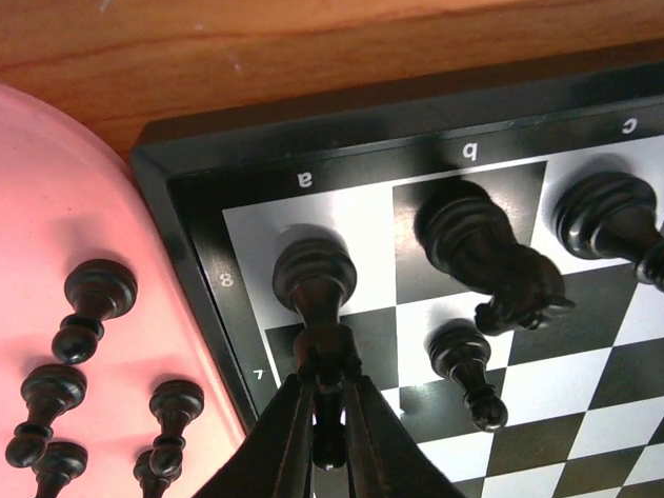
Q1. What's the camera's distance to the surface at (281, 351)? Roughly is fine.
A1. 10 cm.

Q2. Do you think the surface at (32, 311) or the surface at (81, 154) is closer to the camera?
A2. The surface at (81, 154).

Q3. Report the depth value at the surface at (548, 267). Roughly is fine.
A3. 6 cm.

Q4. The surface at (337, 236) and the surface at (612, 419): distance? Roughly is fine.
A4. 13 cm.

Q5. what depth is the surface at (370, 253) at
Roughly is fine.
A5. 9 cm.

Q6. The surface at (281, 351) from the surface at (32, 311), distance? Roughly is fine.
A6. 6 cm.

